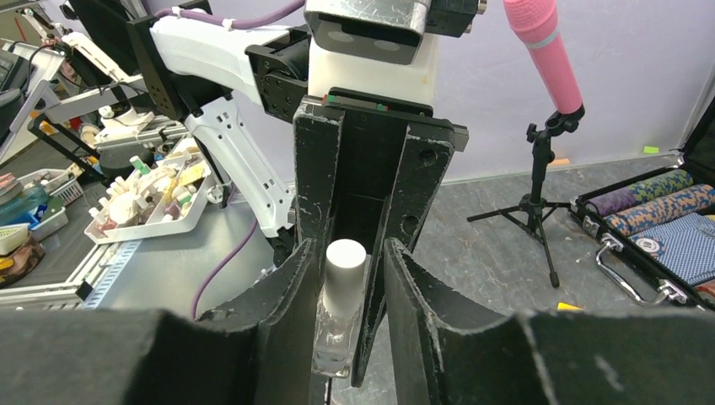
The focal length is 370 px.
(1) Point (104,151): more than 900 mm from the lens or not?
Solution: Yes.
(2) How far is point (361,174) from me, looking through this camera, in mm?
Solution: 183 mm.
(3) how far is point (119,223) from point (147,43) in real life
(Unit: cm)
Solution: 55.7 cm.
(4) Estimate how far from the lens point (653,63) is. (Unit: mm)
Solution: 665 mm.
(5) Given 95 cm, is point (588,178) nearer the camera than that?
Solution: Yes.
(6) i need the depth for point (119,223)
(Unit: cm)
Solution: 80.4 cm.
